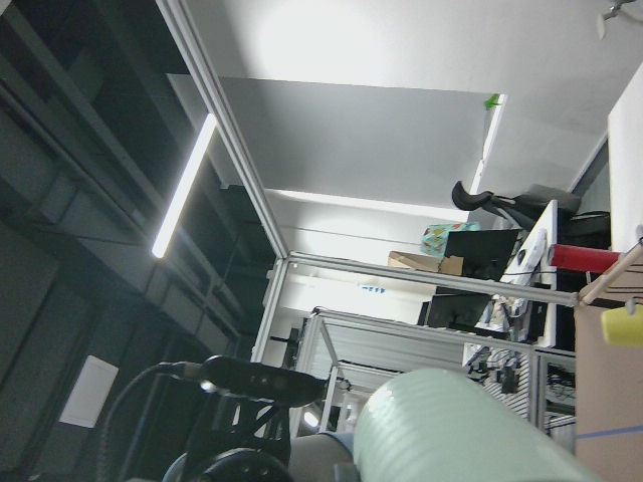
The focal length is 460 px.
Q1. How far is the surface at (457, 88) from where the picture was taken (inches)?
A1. 131.4 in.

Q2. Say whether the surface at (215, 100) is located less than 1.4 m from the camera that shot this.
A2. Yes.

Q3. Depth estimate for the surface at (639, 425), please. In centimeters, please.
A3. 95.5 cm.

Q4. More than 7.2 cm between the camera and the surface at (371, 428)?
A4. Yes.

